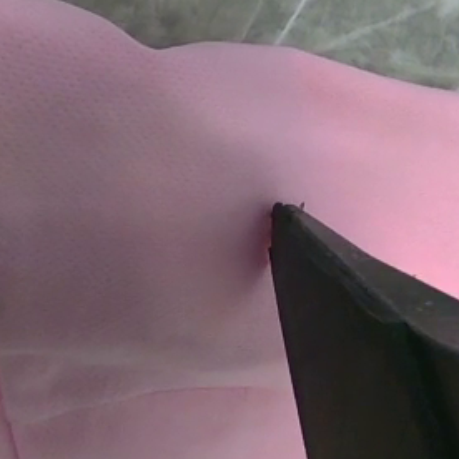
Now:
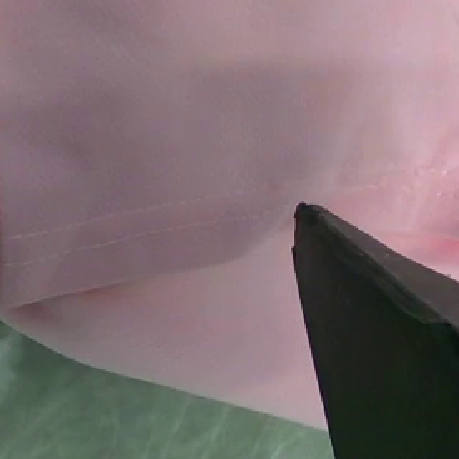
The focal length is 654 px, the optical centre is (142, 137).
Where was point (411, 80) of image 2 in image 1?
out of view
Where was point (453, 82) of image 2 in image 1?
out of view
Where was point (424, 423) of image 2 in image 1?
on the gripper
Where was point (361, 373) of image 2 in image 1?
on the gripper
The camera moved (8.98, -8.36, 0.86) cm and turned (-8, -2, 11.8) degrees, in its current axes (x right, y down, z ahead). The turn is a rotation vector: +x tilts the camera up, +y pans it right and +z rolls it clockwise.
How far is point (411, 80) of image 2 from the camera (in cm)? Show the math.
Same point in image 1: out of view, so can't triangulate
Estimated depth ≈ 18.0 cm
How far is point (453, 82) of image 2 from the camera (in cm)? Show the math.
Same point in image 1: out of view, so can't triangulate
Estimated depth ≈ 18.6 cm
